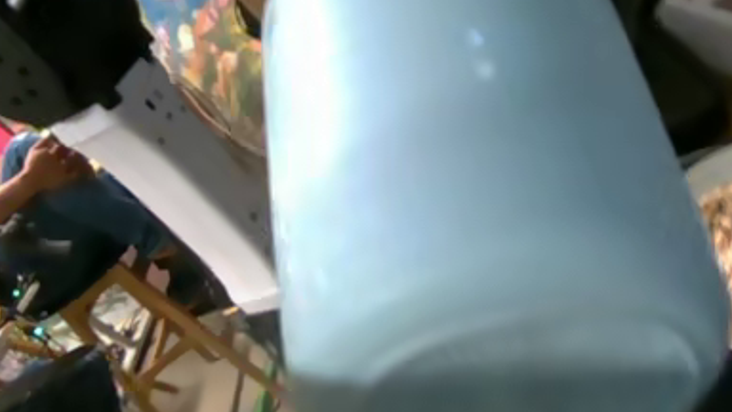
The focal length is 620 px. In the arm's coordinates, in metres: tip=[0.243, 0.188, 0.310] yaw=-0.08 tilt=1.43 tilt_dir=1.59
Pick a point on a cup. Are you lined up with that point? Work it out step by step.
Cup: at (469, 174)
Spot straight below the gripper: (406, 381)
Error right in the image ≈ 0.028 m
Error up in the image ≈ 0.000 m
Image right, in the arm's axes = (cos(yaw), sin(yaw)) = (cos(-0.08), sin(-0.08)) = (0.997, -0.080)
Image up, in the arm's axes = (-sin(yaw), cos(yaw)) = (0.080, 0.997)
Move = error right × image right + error up × image up = 0.028 × (0.997, -0.080) + 0.000 × (0.080, 0.997) = (0.028, -0.002) m
New position = tip + move = (0.243, 0.188) + (0.028, -0.002) = (0.271, 0.186) m
Distance to move = √(0.028² + (-0.002)²) = 0.028 m
Lined up (within 0.02 m)? 0.028 ≥ 0.02, so no
